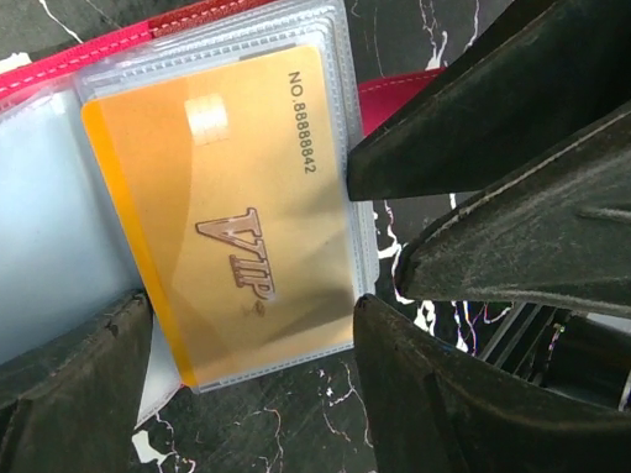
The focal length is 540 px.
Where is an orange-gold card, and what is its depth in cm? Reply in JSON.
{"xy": [211, 141], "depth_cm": 12.0}
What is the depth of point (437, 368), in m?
0.090
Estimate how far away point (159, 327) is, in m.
0.141
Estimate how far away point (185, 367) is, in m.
0.145
